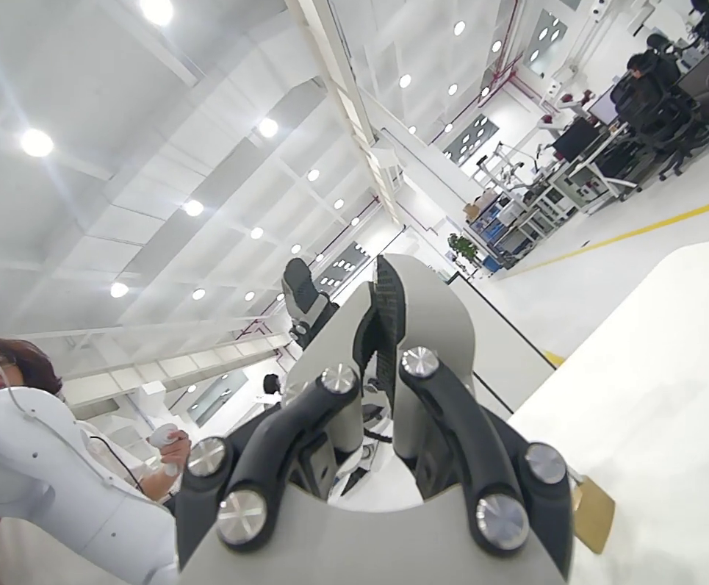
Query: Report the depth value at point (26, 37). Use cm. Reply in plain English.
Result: Roughly 203.4 cm from the viewpoint.
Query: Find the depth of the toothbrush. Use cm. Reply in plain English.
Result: This photo doesn't show any toothbrush.
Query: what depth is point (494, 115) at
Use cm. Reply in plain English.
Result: About 598.3 cm.
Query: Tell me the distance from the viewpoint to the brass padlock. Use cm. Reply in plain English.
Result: About 26.1 cm from the camera.
